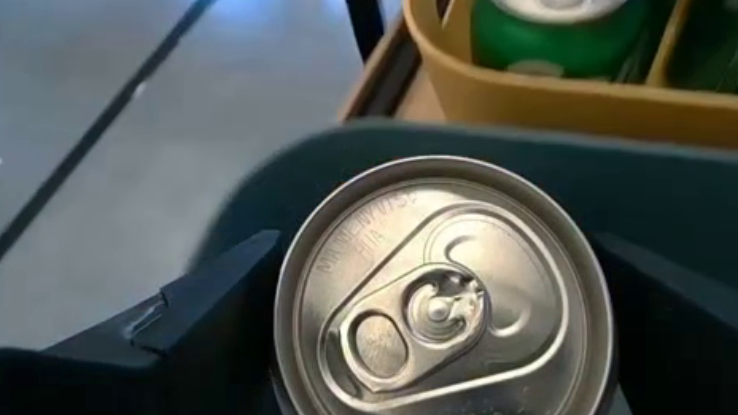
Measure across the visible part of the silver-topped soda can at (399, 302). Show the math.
True size ≈ 5.5 cm
Endpoints: (275, 302), (608, 302)
Apparent size = 608 - 275 = 333 px
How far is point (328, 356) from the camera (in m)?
0.085
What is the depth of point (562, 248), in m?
0.087
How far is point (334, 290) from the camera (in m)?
0.089
